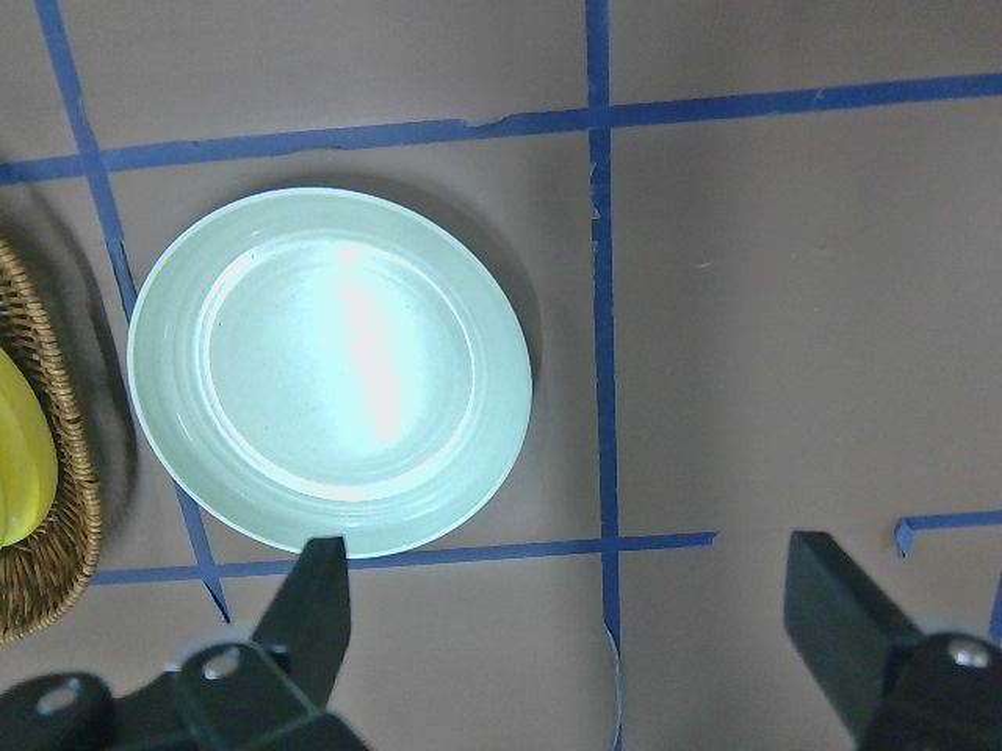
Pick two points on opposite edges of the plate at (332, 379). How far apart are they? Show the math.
Real size ≈ 19.5 cm
Edge pixels: (129, 351), (529, 390)
Size in pixels = √((529 - 129)² + (390 - 351)²) = 402 px
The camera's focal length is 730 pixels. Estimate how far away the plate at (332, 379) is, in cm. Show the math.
Distance from the camera = focal length · real size / size in pixels = 730 · 19.5 / 402 = 35.4 cm
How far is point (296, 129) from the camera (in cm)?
33.7
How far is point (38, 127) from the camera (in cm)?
33.7
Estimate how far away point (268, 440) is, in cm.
39.1
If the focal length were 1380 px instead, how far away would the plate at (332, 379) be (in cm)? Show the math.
Distance from the camera = focal length · real size / size in pixels = 1380 · 19.5 / 402 = 66.9 cm
